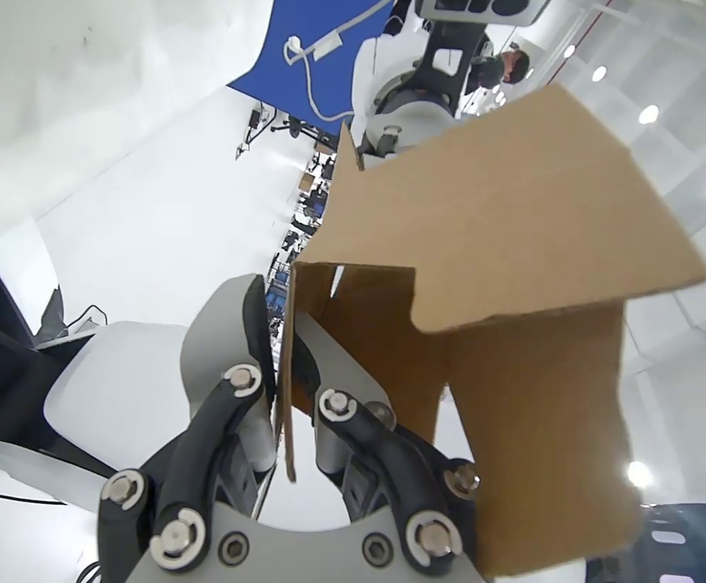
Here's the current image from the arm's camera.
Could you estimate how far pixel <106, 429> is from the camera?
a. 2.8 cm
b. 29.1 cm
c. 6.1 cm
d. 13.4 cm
b
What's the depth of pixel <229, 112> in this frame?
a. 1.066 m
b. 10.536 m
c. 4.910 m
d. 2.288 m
d
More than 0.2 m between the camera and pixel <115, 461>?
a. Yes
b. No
a
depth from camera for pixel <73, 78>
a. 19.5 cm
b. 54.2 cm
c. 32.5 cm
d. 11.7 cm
a
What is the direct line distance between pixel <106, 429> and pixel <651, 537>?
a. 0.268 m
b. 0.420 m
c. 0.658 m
c
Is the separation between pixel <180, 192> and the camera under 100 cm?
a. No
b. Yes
a
